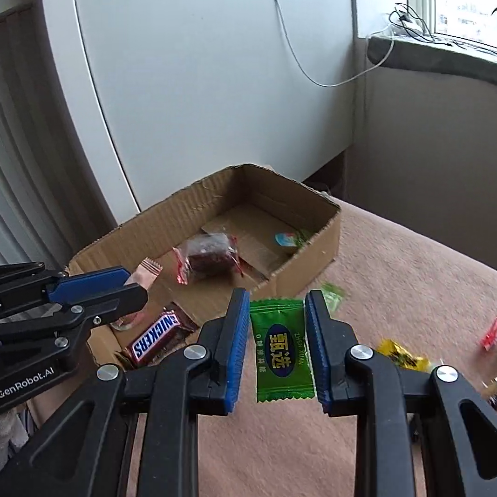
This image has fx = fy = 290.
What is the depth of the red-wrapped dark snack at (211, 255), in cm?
30.0
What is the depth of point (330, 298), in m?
0.26
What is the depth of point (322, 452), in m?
0.16
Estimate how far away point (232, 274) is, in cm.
29.7
